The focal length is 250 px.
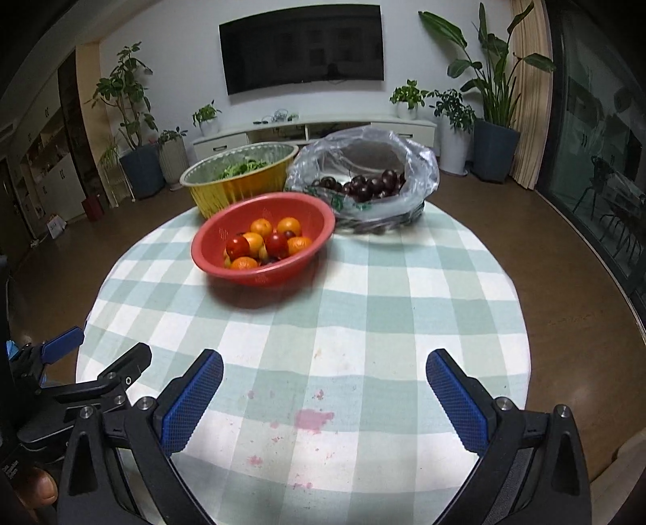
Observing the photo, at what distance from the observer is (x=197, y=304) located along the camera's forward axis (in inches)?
11.60

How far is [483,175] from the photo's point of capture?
1.64 m

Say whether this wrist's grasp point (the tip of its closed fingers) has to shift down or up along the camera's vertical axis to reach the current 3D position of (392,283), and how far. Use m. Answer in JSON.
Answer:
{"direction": "up", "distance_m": 0.032}

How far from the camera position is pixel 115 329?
0.27 meters

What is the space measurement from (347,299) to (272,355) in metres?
0.11

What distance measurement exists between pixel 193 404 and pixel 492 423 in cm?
10.4

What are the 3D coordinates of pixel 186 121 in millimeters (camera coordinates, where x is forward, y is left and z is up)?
(1705, 1290, 1490)

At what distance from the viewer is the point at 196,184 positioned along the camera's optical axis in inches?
13.81

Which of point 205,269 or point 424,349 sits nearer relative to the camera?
point 424,349

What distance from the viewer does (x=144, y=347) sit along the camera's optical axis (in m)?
0.14

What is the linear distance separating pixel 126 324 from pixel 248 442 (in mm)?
256

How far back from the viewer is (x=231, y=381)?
0.22 m

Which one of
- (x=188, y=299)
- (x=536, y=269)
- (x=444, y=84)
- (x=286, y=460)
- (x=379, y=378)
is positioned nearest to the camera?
(x=286, y=460)

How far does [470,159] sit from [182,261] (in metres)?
2.37

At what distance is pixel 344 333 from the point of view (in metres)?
0.25

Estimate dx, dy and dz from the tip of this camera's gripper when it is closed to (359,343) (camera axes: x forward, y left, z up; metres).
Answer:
(0.114, -0.035, -0.027)

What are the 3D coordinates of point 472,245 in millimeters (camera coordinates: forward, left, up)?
(350, -242, 57)

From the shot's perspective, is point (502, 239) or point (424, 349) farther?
point (502, 239)

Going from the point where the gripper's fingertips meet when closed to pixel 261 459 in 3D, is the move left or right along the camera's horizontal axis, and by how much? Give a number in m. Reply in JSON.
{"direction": "left", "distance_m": 0.054}

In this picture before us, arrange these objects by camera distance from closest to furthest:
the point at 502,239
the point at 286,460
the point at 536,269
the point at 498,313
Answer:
the point at 286,460 < the point at 498,313 < the point at 536,269 < the point at 502,239

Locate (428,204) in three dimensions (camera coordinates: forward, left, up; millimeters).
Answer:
(450, -210, 153)

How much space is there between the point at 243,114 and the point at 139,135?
42.14 inches

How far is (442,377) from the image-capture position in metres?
0.09

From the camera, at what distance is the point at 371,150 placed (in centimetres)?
39.7

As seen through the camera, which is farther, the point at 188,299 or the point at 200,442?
the point at 188,299

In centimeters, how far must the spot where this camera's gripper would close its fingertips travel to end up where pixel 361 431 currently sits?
10.8

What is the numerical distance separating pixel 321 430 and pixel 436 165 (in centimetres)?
35.6
